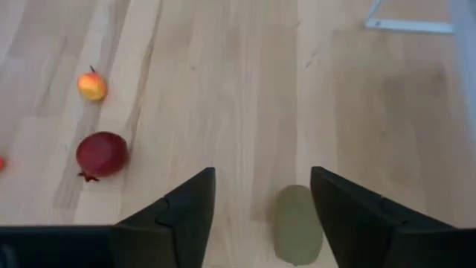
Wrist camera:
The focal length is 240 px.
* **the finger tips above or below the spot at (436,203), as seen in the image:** Above
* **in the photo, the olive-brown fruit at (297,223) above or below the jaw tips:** Below
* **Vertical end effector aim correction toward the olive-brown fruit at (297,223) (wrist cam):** Down
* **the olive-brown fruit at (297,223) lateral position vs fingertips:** 0.041 m to the right
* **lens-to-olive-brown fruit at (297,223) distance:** 0.213 m
